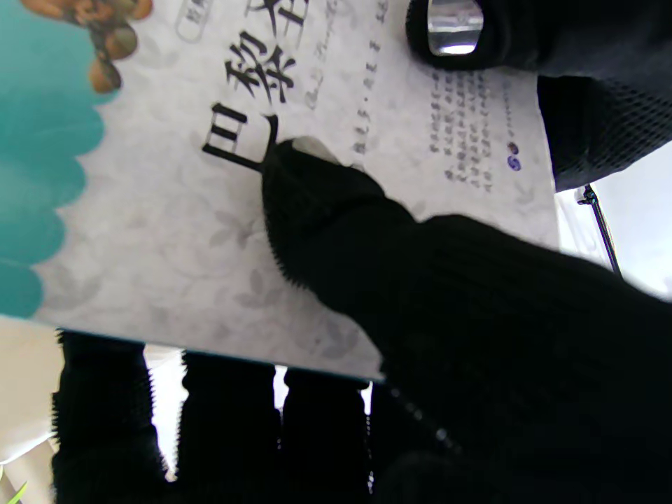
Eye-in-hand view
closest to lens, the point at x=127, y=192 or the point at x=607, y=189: point at x=127, y=192
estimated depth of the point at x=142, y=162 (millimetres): 70
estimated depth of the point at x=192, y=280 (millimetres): 70
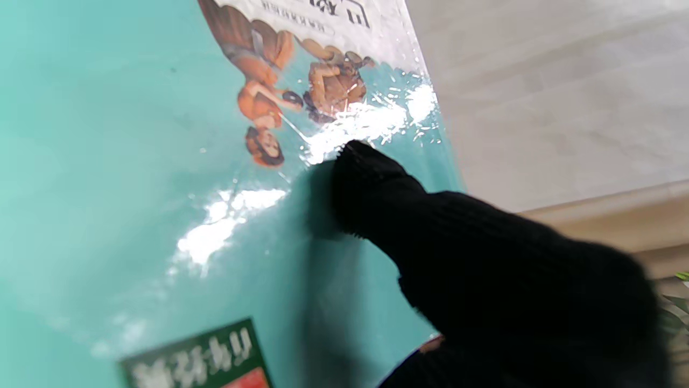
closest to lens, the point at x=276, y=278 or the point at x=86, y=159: point at x=86, y=159
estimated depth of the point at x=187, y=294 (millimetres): 67
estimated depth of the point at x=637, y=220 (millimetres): 385
